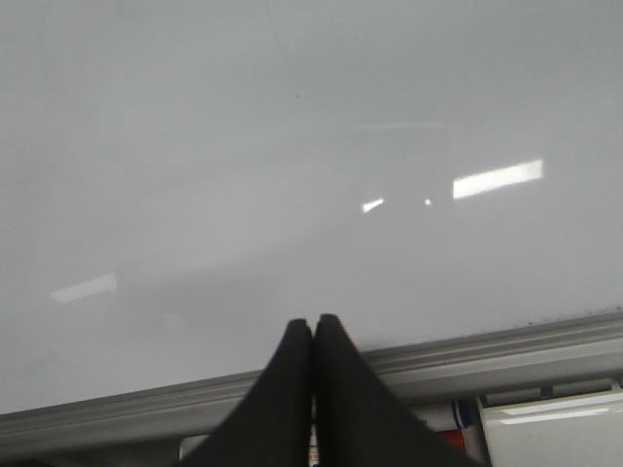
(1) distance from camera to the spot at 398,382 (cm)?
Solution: 16.6 centimetres
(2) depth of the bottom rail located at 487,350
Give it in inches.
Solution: 6.3 inches
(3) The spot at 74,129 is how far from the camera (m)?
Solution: 0.194 metres
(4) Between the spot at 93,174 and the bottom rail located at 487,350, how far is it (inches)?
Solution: 6.5 inches
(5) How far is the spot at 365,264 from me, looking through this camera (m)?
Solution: 0.182 metres
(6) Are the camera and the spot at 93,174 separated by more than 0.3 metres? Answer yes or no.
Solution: no
